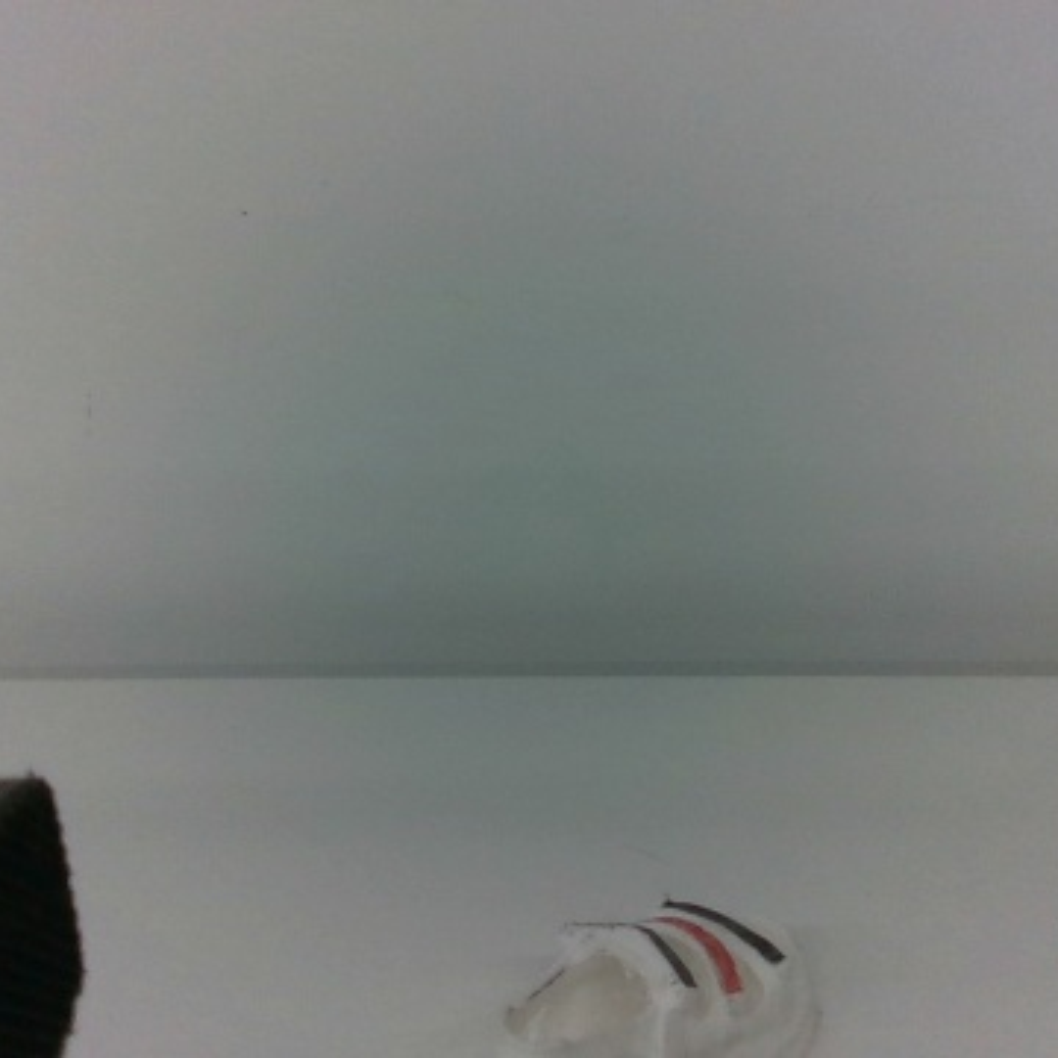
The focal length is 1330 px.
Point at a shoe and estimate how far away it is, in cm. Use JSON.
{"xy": [662, 971], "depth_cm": 37.5}
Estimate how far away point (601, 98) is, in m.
0.595
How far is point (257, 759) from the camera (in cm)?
55.5
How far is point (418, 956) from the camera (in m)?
0.433
